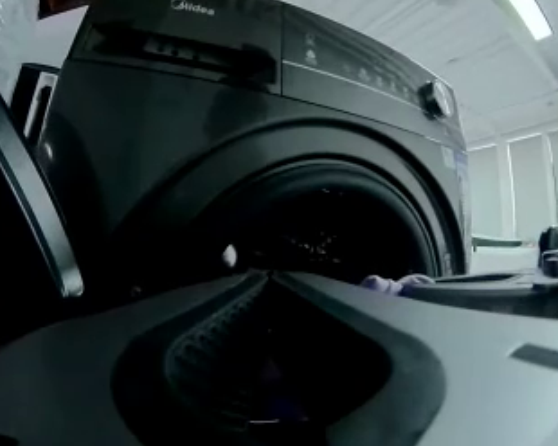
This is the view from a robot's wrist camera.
Distance (the spot at pixel (53, 211), the spot at pixel (510, 81)) (cm): 484.6
the spot at pixel (53, 211) depth estimate (cm): 13.6
closest between the spot at pixel (62, 29) and the spot at pixel (51, 71): spot at pixel (51, 71)
sensor-to-spot at pixel (510, 81) distance (cm): 292.2
the spot at pixel (276, 137) depth value (cm): 24.6
Euclidean distance the spot at pixel (276, 137) to the spot at pixel (170, 121) (cm): 9.8
depth reading for the spot at pixel (170, 121) (cm): 20.2
the spot at pixel (389, 20) camera range (cm): 214.0
